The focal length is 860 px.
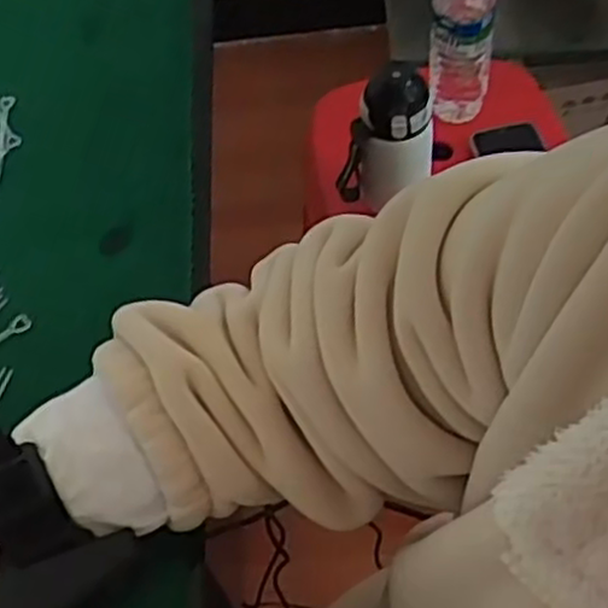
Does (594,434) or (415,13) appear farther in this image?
(415,13)

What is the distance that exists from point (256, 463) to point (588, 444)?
24.2cm

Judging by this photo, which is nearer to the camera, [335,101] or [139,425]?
[139,425]

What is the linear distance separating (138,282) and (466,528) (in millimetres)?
284

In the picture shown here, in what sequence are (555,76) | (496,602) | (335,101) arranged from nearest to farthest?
(496,602), (335,101), (555,76)

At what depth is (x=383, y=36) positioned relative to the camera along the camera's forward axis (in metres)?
1.604

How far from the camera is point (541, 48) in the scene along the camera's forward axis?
1.091m

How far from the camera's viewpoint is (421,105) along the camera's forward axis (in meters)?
0.798

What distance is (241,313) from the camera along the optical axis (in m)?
0.419

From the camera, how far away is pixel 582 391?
0.286 m

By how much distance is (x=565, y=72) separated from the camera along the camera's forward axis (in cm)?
130.6

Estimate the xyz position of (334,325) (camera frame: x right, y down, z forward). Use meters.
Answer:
(0.013, 0.009, 0.374)

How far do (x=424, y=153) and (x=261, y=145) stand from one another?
0.778 metres

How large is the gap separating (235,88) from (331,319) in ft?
4.227

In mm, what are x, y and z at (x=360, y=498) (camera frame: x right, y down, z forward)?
(27, 94, 422)

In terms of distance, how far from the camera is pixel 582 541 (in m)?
0.194

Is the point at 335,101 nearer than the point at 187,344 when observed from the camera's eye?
No

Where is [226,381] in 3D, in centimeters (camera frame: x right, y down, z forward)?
(-3.7, 3.7, 40.7)

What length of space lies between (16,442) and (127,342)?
7.1cm

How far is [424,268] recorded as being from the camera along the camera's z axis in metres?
0.362

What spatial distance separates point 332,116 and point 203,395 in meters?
0.716

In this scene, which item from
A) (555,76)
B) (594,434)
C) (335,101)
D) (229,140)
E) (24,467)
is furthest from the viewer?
(229,140)

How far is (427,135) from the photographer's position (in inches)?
34.11
